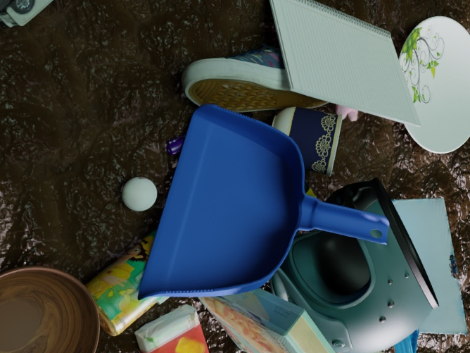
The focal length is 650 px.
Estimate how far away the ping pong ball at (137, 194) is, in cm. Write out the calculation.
Endpoints: (121, 193), (157, 193)
Actual span ~ 4.3 cm
Span in the image = 157 - 121 = 36 px
Depth = focal length * actual span / span in the image = 650 * 4.3 / 36 = 77.6 cm
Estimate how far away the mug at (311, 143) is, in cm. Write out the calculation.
Endpoints: (271, 126), (338, 141)
Actual span ~ 9.4 cm
Span in the image = sqrt((338 - 271)**2 + (141 - 126)**2) = 69 px
Depth = focal length * actual span / span in the image = 650 * 9.4 / 69 = 88.6 cm
